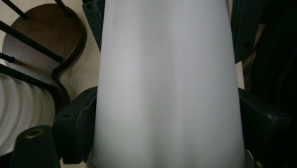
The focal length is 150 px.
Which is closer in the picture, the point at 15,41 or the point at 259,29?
the point at 15,41

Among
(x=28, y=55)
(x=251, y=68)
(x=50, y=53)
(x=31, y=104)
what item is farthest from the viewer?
(x=251, y=68)

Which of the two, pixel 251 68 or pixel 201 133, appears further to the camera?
pixel 251 68

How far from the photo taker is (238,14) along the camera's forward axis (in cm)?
6.5

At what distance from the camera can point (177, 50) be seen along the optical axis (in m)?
0.056

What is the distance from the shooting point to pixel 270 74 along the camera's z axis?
0.646 feet

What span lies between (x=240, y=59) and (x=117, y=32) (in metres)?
0.062

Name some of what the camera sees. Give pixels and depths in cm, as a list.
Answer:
- plain white cone (168, 87): 5.4 cm

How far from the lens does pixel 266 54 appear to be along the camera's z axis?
0.675 ft

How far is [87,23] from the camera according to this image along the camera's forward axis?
209 millimetres

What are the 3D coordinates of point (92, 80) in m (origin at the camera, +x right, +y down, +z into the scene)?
(-0.068, -0.004, 0.183)

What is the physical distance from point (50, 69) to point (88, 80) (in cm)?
4.7

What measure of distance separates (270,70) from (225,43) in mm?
186

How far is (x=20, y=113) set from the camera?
12.5cm

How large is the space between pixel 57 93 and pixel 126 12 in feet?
0.497

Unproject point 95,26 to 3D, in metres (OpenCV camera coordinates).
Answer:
(-0.032, -0.034, 0.090)

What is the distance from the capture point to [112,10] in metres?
0.063

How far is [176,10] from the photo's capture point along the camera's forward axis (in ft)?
0.190
